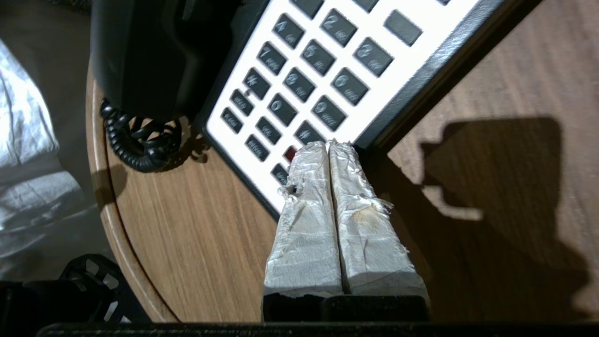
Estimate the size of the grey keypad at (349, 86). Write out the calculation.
Physical size: about 1.4 cm
Edges: (337, 75), (361, 97)
Apparent size = sqrt((361 - 337)^2 + (97 - 75)^2) = 33 px
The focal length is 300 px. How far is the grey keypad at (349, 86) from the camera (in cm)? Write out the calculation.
Depth = focal length * physical size / apparent size = 300 * 1.4 / 33 = 12.7 cm
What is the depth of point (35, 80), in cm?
35.7
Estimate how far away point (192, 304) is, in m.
0.243
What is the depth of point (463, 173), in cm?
15.1
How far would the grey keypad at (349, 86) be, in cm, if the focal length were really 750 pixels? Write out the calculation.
Depth = focal length * physical size / apparent size = 750 * 1.4 / 33 = 31.8 cm
